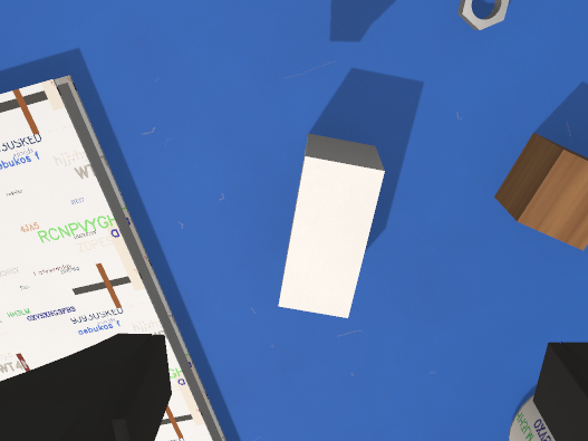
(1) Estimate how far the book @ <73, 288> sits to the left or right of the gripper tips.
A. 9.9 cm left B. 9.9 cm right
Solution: A
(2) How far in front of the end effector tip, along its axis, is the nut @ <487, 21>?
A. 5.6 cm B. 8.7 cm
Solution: B
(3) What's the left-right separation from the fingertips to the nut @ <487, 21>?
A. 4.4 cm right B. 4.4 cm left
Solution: A
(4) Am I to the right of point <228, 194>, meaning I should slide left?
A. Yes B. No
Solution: A
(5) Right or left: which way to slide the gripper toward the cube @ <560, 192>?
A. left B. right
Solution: B
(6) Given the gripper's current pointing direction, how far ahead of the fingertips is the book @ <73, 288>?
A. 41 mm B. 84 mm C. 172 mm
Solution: B
